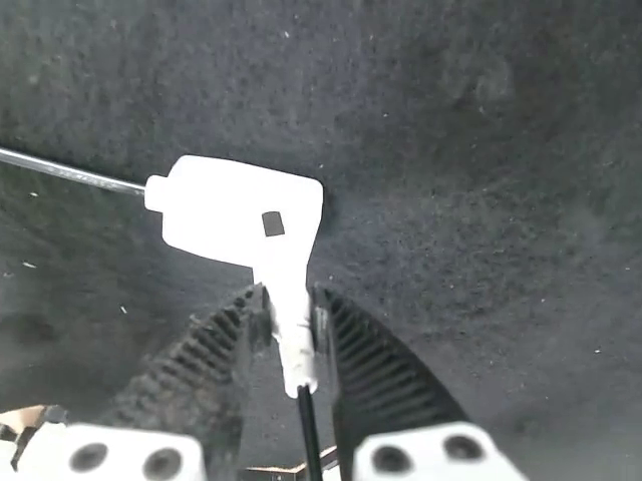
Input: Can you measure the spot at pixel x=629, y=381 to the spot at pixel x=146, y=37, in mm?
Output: approx 253 mm
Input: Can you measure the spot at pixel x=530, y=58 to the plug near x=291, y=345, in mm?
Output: approx 104 mm
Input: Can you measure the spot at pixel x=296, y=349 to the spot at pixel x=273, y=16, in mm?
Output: approx 89 mm
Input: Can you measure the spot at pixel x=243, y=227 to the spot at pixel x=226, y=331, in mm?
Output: approx 50 mm
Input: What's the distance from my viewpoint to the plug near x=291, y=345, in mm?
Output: Roughly 119 mm from the viewpoint.
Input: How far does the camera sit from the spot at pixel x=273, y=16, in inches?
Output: Around 4.8 in.
